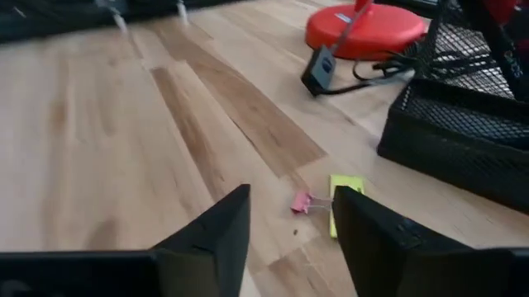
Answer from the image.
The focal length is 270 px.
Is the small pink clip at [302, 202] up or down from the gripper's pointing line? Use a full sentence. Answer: In the tool frame, pointing straight at the small pink clip at [302, 202] requires the gripper to move down.
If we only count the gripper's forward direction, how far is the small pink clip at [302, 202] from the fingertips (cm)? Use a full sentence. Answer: The gripper's remaining advance to be level with the small pink clip at [302, 202] is 5 cm.
